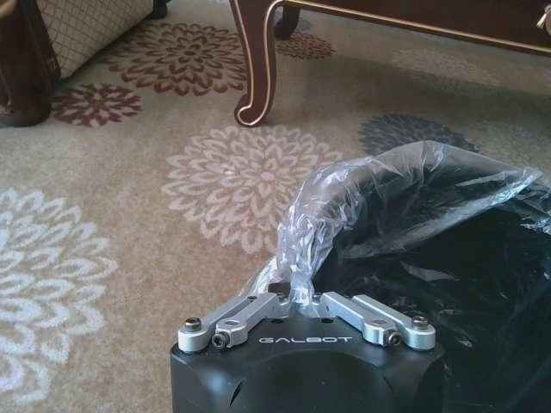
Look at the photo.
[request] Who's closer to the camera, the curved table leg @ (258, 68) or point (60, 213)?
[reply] Point (60, 213)
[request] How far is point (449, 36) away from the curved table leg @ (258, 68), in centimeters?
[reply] 41.7 cm
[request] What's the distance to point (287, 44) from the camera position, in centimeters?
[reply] 136.6 cm
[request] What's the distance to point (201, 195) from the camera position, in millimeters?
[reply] 706 mm
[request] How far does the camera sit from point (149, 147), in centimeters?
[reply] 79.3 cm
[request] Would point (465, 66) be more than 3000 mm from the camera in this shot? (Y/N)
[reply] N
